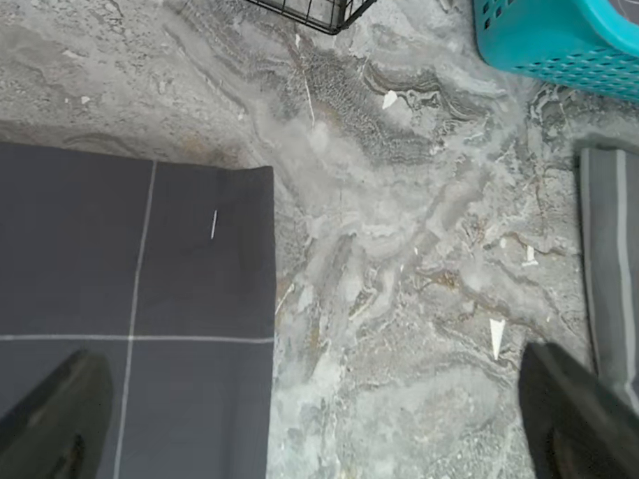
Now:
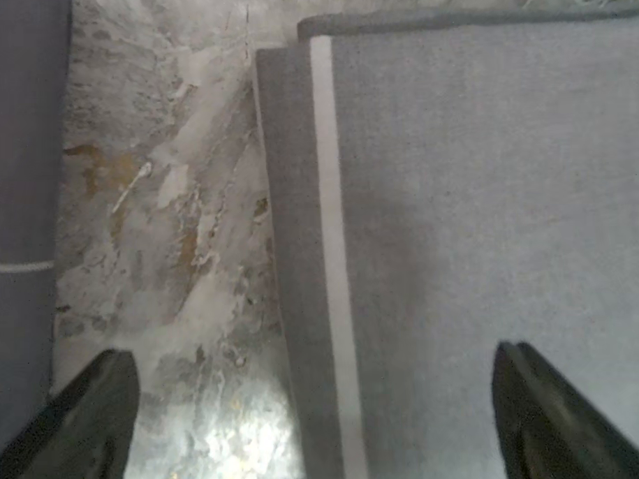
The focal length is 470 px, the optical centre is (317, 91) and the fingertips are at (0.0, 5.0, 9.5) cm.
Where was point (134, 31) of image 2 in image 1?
[283, 207]
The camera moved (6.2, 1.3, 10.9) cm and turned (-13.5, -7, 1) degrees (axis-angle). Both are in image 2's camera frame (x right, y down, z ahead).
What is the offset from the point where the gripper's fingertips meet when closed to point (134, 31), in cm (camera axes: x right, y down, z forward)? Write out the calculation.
Match in image 1: (283, 207)
Lens distortion: small
With the camera's turn undone = (283, 207) rotated by (13.5, 7, -1) degrees = (342, 94)
Disparity in x = 342 - 134 = 208 px
Pixels from centre = 342 - 317 = 25 px
Depth = (focal length * move right - pixels from centre * move ahead) / disparity = (470 * 6.2 - 25 * 10.9) / 208 = (2914 - 272.5) / 208 = 2641.5 / 208 = 12.7 cm
Right of the camera = (x - centre x) * depth / focal length = (134 - 317) * 12.7 / 470 = -4.9 cm
Down from the camera = (y - centre y) * depth / focal length = (31 - 91) * 12.7 / 470 = -1.6 cm
From the fingertips = (right, down, depth) - fingertips = (-4.9, -1.6, 12.7) - (0.0, 5.0, 9.5) = (-4.9, -6.6, 3.2) cm
Would the fingertips close on that exact spot? no
